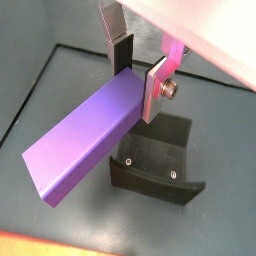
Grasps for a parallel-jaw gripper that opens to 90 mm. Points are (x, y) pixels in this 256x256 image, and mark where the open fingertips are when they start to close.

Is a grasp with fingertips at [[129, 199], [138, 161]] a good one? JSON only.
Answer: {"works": true}

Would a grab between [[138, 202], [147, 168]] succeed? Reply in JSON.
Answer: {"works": true}

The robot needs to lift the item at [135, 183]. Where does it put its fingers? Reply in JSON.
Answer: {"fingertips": [[145, 209], [153, 166]]}

